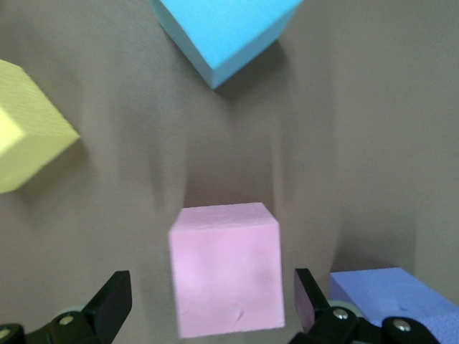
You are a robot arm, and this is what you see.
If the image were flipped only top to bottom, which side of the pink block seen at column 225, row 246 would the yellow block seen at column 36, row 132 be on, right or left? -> Left
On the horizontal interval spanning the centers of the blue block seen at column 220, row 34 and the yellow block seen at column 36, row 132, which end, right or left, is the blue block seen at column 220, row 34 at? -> Right
